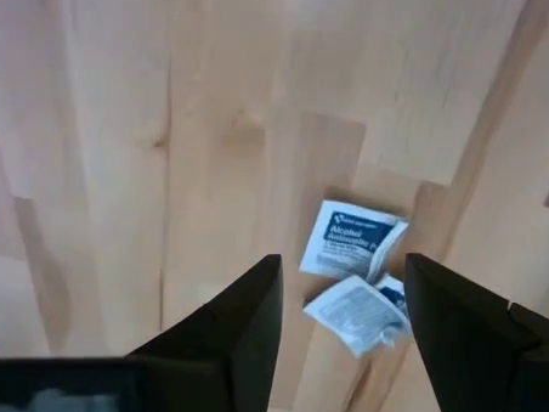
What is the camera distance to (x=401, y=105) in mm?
161

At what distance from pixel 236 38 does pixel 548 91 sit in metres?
0.13

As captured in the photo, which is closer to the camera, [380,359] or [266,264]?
[266,264]

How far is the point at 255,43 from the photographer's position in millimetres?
162

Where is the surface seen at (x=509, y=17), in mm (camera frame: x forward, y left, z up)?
(137, -87, 70)

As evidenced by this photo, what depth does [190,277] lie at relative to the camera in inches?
9.24

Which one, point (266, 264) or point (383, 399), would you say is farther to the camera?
point (383, 399)

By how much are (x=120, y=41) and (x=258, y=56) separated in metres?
0.06

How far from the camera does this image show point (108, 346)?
0.28 metres

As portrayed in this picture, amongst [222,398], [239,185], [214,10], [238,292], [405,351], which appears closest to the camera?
[222,398]

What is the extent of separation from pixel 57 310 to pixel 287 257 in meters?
0.17

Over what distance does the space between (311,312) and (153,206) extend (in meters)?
0.10

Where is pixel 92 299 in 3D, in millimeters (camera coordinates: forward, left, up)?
(260, 114, -59)

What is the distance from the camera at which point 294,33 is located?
6.16 inches

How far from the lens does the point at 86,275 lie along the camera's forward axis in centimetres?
25.0

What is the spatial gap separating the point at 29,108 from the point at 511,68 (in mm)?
214

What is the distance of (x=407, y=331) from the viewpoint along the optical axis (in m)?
0.22

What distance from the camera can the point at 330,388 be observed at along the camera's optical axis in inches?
10.34

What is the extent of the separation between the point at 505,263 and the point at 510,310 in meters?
0.14

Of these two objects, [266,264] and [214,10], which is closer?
[266,264]

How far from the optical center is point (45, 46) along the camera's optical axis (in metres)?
0.18

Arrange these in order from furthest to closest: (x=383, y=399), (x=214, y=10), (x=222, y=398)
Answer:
(x=383, y=399) → (x=214, y=10) → (x=222, y=398)

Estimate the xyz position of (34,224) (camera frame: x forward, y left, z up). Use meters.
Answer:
(0.236, 0.134, -0.010)
